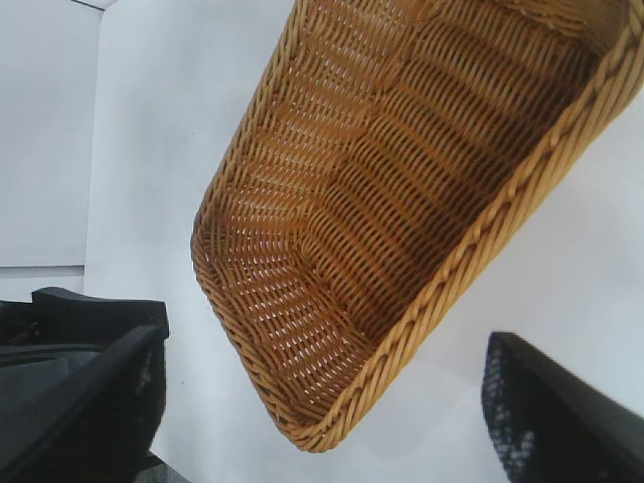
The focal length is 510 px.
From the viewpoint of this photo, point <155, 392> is 11.5 cm away.
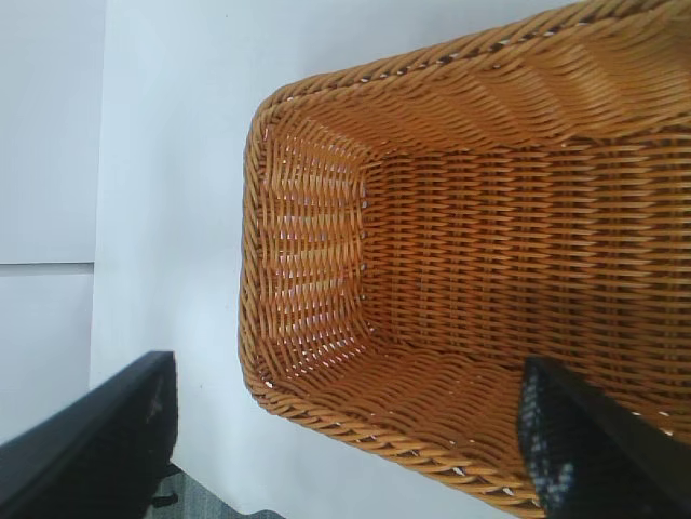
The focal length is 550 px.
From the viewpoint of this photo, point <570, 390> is 10.1 cm away.
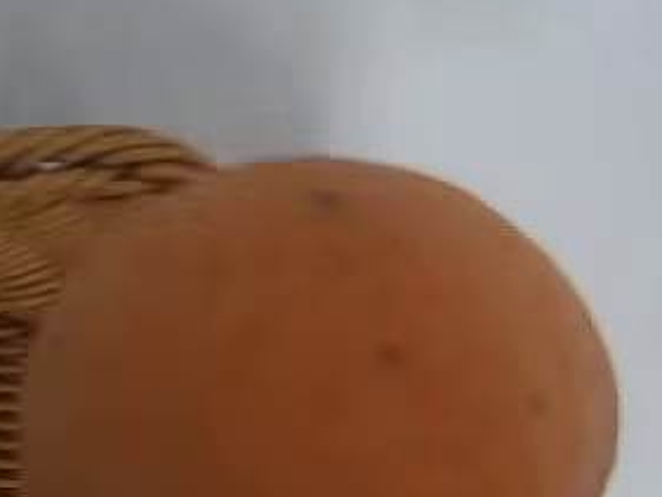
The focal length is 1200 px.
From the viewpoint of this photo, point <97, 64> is 34.3 cm away.
